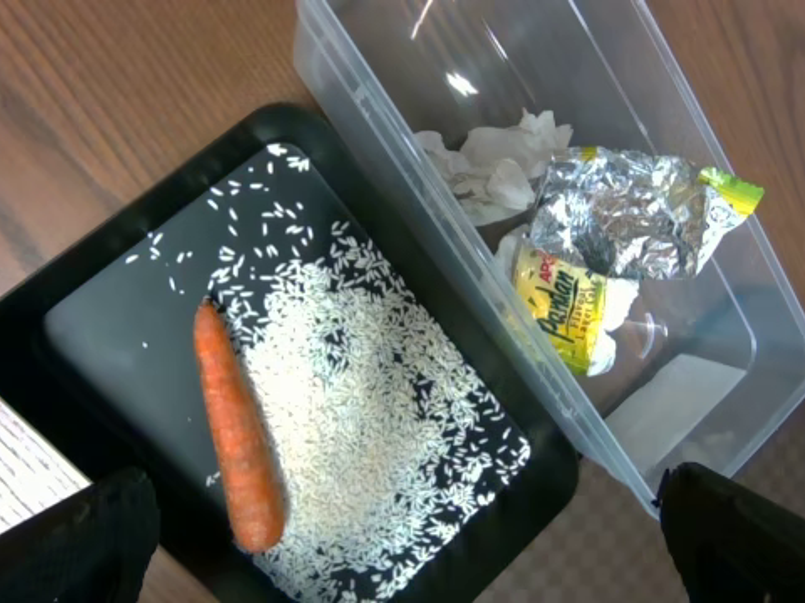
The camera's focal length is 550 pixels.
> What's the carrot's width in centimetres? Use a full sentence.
For the carrot, the width is 2.3 cm.
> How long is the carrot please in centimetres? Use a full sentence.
At full length, the carrot measures close to 12.7 cm.
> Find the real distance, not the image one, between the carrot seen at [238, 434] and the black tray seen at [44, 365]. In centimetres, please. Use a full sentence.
The vector from the carrot seen at [238, 434] to the black tray seen at [44, 365] has a length of 10.0 cm.
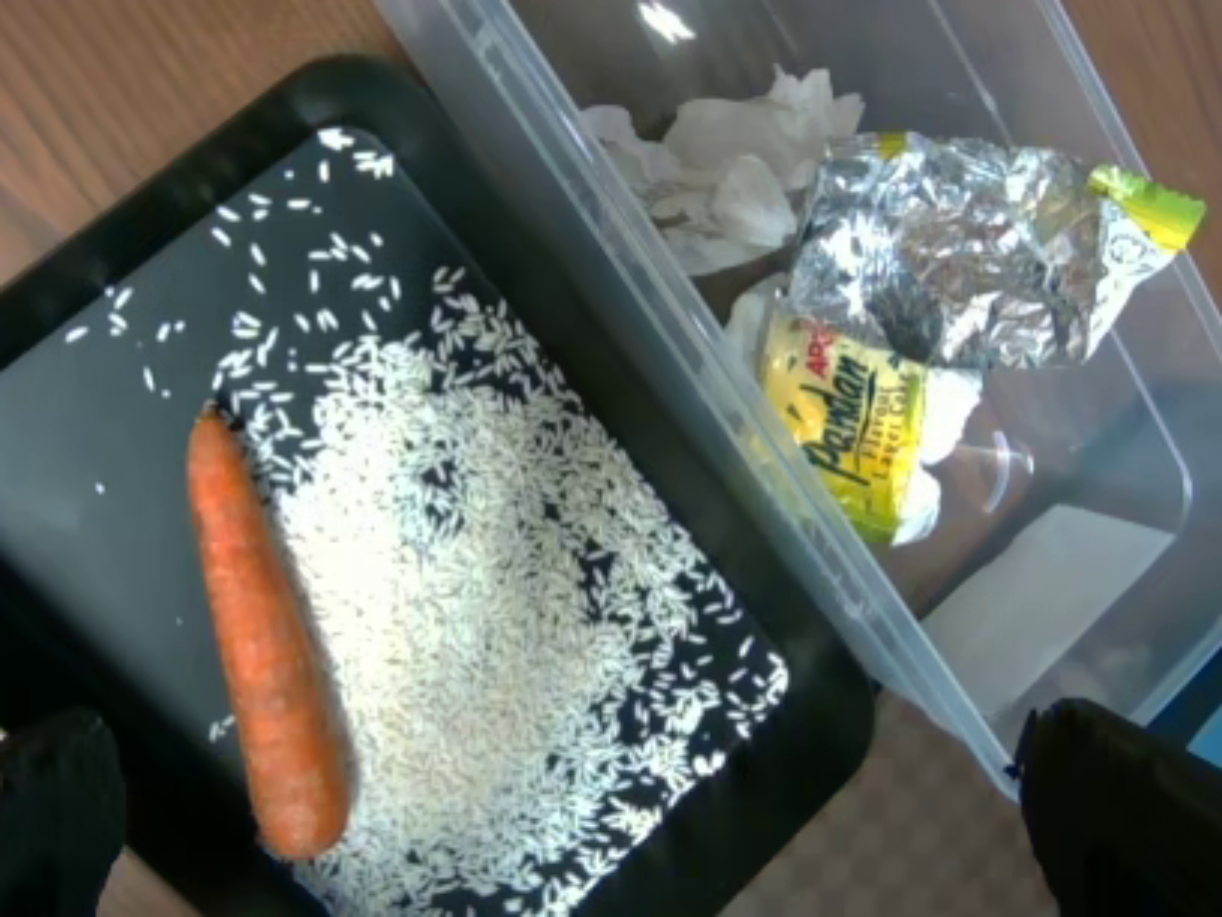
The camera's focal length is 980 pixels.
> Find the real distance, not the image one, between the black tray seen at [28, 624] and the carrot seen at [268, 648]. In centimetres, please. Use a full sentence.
The vector from the black tray seen at [28, 624] to the carrot seen at [268, 648] has a length of 7.0 cm.
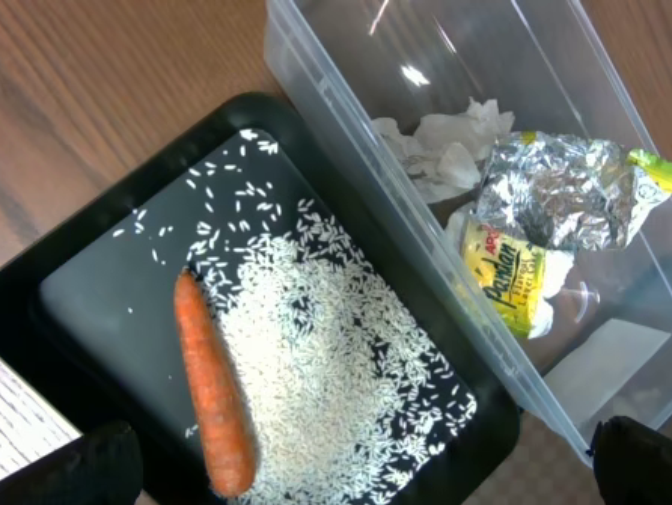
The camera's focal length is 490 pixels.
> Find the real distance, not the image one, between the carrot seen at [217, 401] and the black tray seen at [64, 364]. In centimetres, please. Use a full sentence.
The vector from the carrot seen at [217, 401] to the black tray seen at [64, 364] has a length of 8.7 cm.
